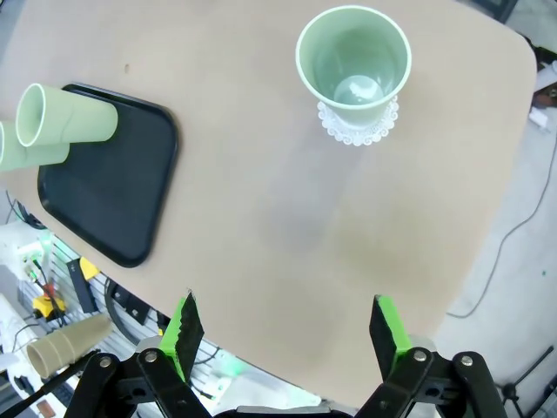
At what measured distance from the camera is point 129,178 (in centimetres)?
45.4

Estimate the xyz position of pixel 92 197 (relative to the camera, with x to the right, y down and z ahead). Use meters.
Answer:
(-0.333, -0.036, 0.483)

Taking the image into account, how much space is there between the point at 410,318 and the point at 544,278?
1.120 metres

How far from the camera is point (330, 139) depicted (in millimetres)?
376

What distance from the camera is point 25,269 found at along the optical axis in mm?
700

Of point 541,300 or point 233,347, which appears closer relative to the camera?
point 233,347

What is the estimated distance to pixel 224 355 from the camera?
623mm

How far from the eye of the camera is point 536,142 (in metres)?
0.919

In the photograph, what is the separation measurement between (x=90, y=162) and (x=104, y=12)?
29.4 centimetres

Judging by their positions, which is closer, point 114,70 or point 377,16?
point 377,16

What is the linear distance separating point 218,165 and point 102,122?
0.674ft

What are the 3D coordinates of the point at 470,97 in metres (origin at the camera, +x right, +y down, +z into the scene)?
(0.229, -0.148, 0.320)

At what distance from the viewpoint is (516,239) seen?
39.59 inches

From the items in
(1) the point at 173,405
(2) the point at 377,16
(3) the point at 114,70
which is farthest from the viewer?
(3) the point at 114,70

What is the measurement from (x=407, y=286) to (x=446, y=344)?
1.039 m

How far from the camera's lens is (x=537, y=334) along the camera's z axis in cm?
102.3

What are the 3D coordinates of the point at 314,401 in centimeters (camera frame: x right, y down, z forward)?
(6.6, 38.4, 58.3)

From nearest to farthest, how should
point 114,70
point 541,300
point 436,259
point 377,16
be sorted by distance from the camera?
point 377,16 < point 436,259 < point 114,70 < point 541,300

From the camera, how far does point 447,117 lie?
1.091 ft

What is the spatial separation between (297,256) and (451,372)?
0.326m

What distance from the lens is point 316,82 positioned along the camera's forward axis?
0.269 m

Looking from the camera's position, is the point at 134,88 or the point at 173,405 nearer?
the point at 173,405

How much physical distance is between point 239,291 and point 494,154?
387 millimetres
